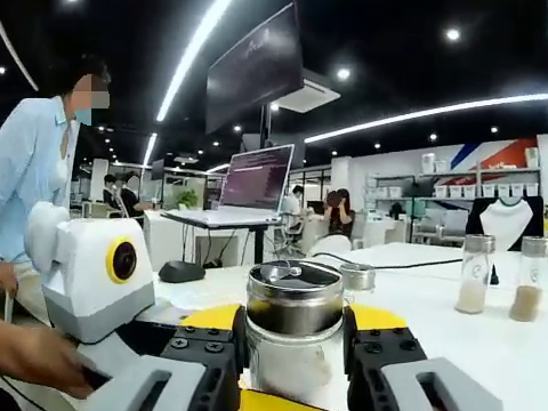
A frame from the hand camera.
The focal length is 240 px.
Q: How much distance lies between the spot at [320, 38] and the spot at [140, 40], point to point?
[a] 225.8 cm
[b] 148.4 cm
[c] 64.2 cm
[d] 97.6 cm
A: a
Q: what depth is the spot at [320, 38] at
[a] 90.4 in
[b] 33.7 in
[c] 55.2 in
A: a
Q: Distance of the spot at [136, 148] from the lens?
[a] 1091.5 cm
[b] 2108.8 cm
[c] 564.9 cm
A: c
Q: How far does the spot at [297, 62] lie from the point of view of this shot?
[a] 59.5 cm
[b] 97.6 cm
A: a
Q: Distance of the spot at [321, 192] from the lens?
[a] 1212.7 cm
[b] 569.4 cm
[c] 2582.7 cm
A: b
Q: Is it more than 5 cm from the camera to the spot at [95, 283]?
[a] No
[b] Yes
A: b
